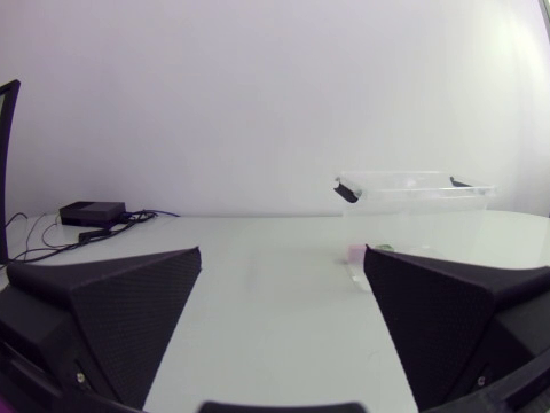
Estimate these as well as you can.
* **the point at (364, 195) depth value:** 352 mm
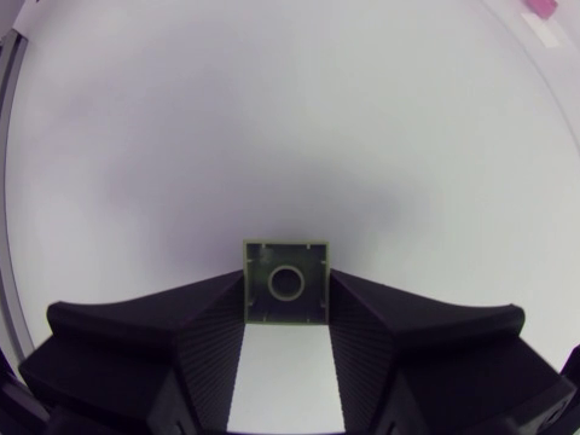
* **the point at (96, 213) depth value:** 134 mm
